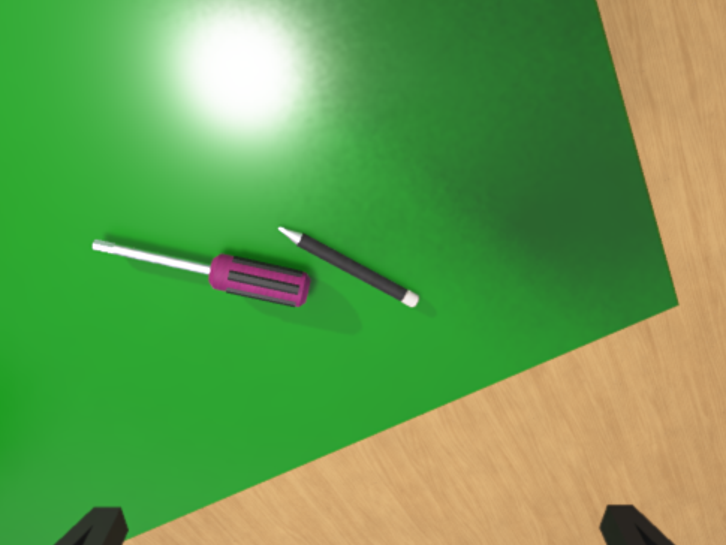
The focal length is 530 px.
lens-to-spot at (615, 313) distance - 30.3 cm
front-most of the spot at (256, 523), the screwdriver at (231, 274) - The screwdriver at (231, 274)
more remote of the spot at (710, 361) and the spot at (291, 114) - The spot at (710, 361)
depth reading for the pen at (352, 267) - 28.1 cm
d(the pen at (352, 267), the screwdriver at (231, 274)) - 6.2 cm
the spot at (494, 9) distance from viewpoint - 24.0 cm
